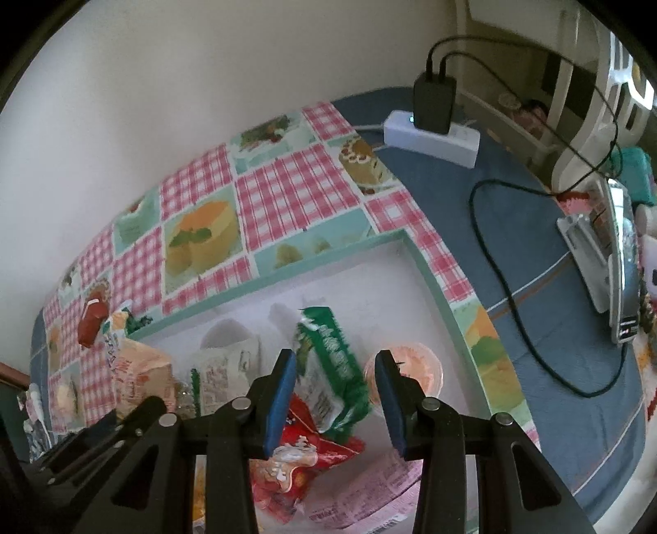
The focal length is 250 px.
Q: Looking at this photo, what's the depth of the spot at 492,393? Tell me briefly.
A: The camera sees the spot at 492,393 at a depth of 0.152 m.
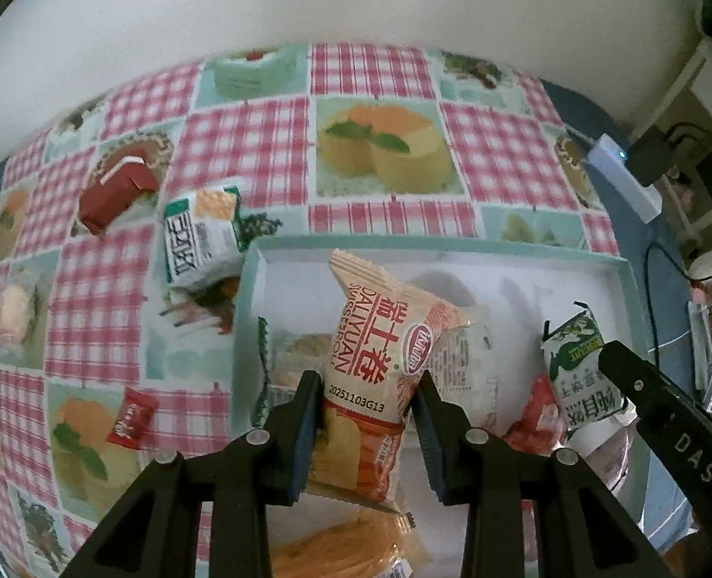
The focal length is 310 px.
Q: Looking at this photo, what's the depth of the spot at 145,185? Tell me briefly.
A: The camera sees the spot at 145,185 at a depth of 0.203 m.
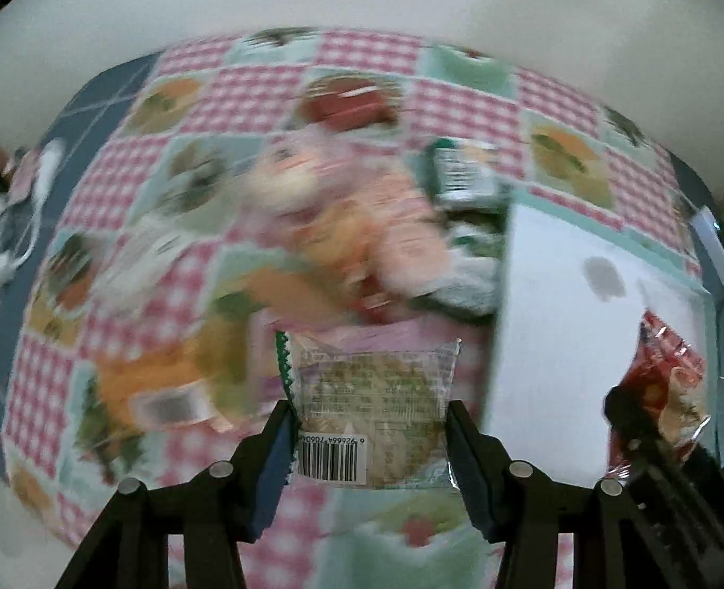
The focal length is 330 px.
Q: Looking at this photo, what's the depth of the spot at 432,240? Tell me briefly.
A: The camera sees the spot at 432,240 at a depth of 0.201 m.
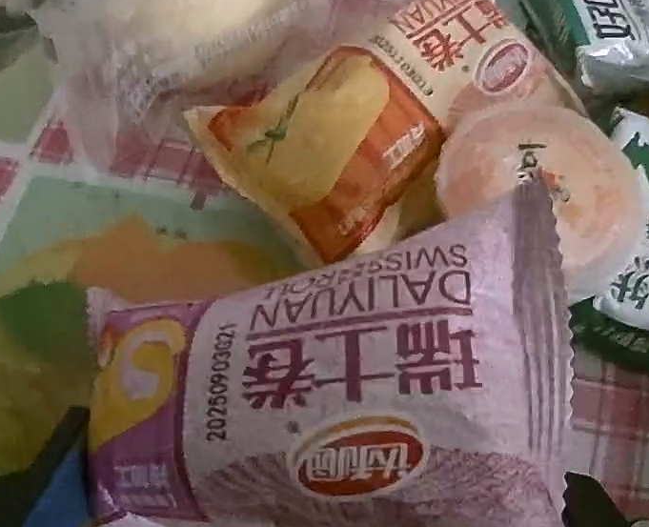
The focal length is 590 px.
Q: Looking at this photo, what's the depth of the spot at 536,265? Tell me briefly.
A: The camera sees the spot at 536,265 at a depth of 0.081 m.
